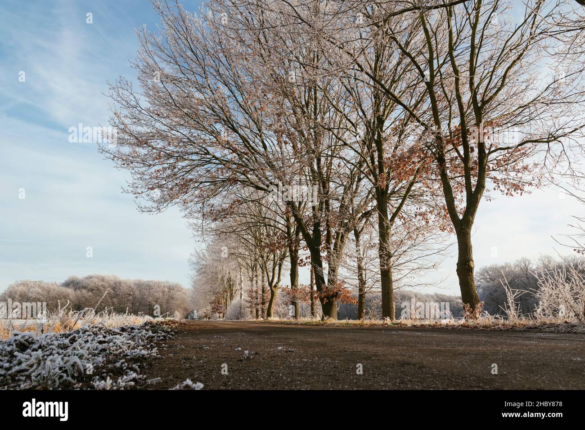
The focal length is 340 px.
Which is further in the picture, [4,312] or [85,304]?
[85,304]

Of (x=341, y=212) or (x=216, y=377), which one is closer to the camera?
(x=216, y=377)

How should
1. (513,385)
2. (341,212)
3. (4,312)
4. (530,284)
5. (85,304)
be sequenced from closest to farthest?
(513,385), (4,312), (341,212), (530,284), (85,304)

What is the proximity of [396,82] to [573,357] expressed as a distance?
10444 mm

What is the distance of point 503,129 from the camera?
9.95m

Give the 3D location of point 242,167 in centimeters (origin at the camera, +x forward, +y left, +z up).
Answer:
(1300, 188, 177)

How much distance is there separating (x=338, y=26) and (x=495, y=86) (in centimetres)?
530

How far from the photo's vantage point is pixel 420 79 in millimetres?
11125

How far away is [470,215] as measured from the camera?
8.19m

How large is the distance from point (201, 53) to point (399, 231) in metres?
9.41

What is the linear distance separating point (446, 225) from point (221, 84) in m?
9.42

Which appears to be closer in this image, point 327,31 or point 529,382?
point 529,382

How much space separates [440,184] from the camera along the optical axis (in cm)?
1131

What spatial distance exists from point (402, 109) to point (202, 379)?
12.4 meters

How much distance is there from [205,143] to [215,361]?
1079 centimetres

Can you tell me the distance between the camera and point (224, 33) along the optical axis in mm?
11414

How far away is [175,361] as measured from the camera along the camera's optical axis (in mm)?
2602

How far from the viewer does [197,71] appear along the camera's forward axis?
488 inches

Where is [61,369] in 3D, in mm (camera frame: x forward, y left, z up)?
(2029, 1358, -913)

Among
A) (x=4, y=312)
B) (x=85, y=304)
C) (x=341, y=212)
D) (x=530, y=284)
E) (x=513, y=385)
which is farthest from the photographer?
(x=85, y=304)

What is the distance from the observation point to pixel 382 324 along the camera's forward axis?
860 centimetres

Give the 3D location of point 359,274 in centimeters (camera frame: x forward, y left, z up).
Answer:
(1200, -233, -208)

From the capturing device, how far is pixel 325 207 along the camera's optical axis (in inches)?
514
